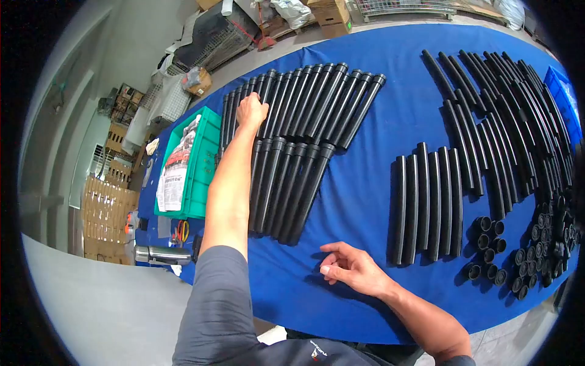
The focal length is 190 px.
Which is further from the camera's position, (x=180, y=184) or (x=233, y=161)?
(x=180, y=184)

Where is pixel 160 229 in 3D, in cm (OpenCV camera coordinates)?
(-76.8, 23.7, 76.4)

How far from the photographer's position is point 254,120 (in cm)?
42.1

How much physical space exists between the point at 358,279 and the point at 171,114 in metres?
3.272

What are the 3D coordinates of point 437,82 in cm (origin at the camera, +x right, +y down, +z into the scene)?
(36.5, -28.0, 34.9)

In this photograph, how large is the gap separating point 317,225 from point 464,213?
1.098 ft

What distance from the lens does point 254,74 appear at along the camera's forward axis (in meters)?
0.722

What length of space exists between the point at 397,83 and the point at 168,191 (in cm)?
79.8

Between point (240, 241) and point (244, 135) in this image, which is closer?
point (240, 241)

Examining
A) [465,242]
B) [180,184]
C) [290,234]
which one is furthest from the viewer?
[180,184]

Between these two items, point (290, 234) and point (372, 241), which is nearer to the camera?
point (372, 241)

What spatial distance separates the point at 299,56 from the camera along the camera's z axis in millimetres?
617

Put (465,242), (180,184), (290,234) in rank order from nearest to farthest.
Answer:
(465,242), (290,234), (180,184)

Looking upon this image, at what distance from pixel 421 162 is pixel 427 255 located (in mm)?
188

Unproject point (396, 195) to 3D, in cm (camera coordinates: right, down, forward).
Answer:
(19.2, 1.9, 35.1)

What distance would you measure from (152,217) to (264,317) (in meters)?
1.005

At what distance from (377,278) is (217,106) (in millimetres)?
955

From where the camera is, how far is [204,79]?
2.347 m

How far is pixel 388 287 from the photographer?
10.45 inches

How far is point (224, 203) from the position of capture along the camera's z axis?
280 mm

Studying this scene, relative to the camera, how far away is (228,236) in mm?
247

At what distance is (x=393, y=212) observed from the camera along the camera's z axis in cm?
34.7

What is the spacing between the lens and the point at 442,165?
306 mm
